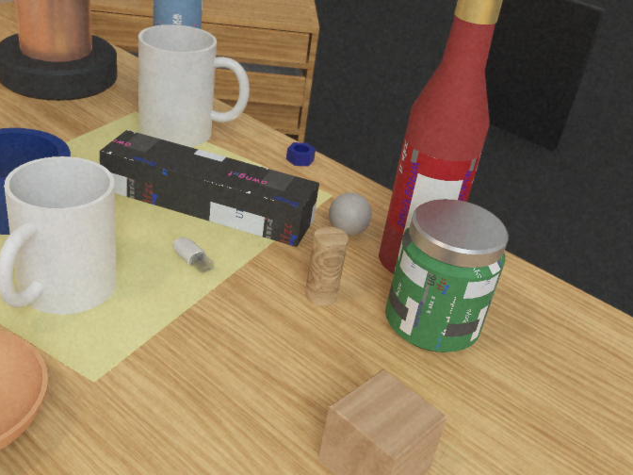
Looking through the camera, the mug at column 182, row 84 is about 0.713 metres away.
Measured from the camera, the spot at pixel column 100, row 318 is 0.531 metres away.
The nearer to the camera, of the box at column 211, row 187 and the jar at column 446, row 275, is the jar.
